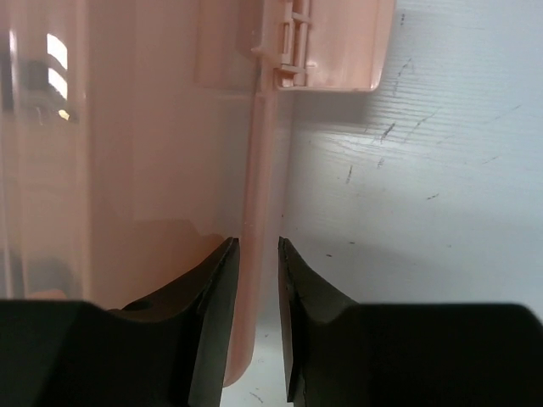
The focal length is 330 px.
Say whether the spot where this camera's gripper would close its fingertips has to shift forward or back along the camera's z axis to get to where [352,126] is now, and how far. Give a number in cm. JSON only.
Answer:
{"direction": "forward", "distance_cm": 10.9}

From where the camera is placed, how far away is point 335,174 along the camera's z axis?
268 mm

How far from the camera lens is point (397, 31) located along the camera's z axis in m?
0.240

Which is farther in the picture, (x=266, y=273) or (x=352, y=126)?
(x=266, y=273)

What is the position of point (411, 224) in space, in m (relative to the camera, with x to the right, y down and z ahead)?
(0.110, 0.012, 0.259)

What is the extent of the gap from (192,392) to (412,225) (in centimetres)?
22.5

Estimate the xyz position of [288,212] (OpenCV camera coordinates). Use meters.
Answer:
(0.015, 0.003, 0.283)

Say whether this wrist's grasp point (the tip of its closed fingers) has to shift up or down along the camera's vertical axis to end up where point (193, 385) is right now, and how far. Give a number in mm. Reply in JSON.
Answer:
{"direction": "down", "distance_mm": 23}

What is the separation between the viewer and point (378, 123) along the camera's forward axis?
0.253 meters

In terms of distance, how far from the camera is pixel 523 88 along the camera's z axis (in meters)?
0.227

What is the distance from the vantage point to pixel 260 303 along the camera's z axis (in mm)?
304

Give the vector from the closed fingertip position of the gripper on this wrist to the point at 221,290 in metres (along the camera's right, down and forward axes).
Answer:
(-0.010, 0.010, -0.044)

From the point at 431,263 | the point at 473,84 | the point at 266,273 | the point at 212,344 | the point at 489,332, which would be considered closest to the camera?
the point at 489,332

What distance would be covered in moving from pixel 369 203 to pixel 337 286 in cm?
7.6

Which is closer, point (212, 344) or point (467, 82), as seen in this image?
point (212, 344)

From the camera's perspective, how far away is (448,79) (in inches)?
9.33

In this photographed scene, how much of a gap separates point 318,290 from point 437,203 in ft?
0.663

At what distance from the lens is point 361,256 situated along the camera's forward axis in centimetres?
27.3

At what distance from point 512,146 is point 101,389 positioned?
28.1 cm

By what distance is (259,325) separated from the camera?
0.308 metres

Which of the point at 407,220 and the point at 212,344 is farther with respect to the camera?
the point at 407,220

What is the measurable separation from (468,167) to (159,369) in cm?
25.5

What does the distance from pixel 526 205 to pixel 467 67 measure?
0.108m

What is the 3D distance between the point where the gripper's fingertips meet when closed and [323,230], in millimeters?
138

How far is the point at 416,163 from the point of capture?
25.1 cm

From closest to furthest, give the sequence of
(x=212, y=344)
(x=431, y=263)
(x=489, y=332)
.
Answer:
(x=489, y=332) < (x=212, y=344) < (x=431, y=263)

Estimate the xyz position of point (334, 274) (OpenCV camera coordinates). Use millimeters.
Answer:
(53, 56, 281)
